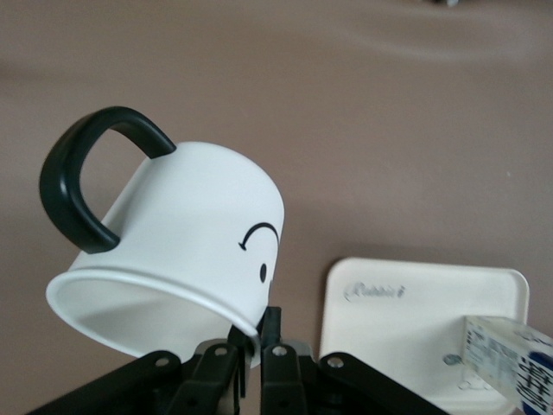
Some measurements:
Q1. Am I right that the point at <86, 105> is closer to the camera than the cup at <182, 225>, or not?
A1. No

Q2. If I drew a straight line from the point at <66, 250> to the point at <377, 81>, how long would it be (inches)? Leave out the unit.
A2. 18.3

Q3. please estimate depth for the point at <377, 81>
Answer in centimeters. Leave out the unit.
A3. 46.4

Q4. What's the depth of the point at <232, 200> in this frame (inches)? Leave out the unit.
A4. 5.7

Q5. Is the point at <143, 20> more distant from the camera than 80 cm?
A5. No

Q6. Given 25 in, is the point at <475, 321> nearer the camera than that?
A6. Yes

